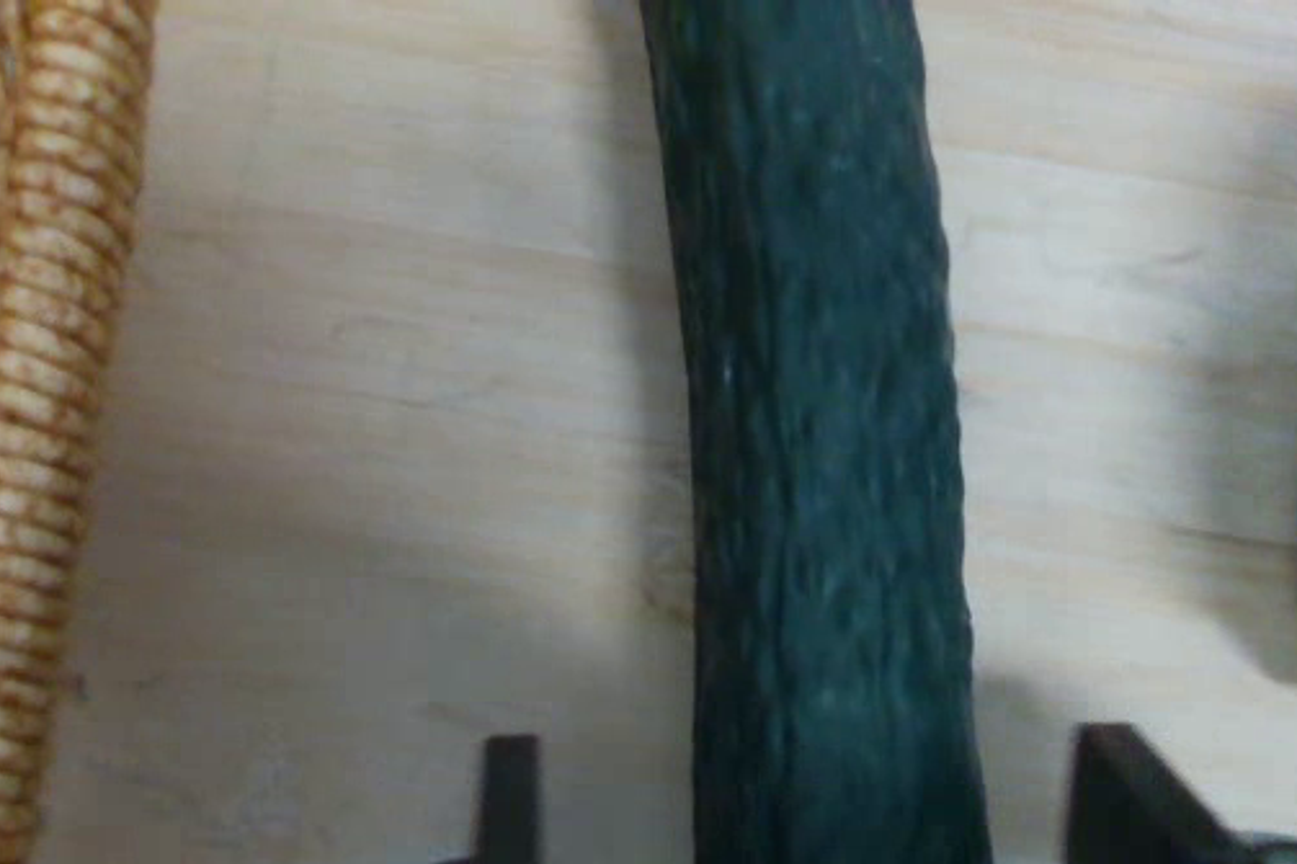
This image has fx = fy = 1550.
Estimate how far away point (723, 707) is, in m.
0.193
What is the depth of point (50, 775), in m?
0.215
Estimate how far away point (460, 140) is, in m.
0.221
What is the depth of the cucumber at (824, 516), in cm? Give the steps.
Physical size ≈ 3.3 cm
Endpoints: (696, 526), (960, 506)
Apparent size = √((960 − 696)² + (526 − 506)²) = 265 px
Depth = focal length × physical size ÷ apparent size = 1550 × 3.3 ÷ 265 = 19.3 cm
